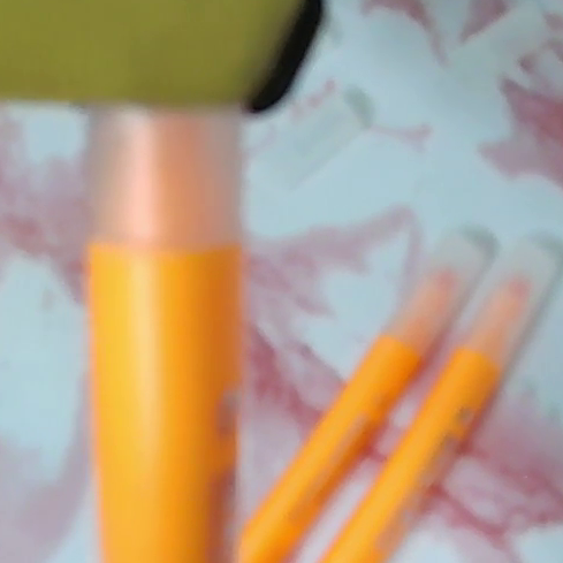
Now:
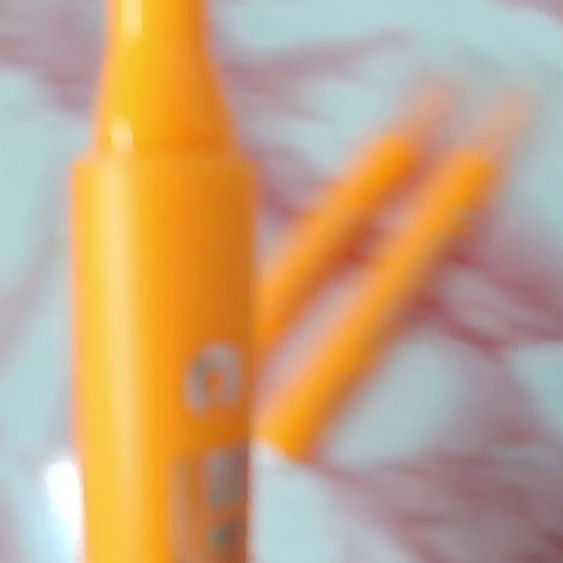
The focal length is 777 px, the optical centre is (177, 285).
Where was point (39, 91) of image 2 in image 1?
[60, 282]
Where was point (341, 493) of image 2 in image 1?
out of view
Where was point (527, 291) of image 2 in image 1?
[528, 477]
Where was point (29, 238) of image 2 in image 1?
[65, 434]
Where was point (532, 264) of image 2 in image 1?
[533, 450]
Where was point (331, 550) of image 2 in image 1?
out of view
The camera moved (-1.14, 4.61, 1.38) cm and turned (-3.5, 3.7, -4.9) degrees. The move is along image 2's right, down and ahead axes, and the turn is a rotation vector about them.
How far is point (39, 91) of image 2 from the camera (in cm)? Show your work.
Match in image 1: (60, 282)
Lens distortion: too large to triangulate
Depth ≈ 26.6 cm
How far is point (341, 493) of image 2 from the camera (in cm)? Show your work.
Match in image 1: out of view, so can't triangulate
Depth ≈ 18.6 cm
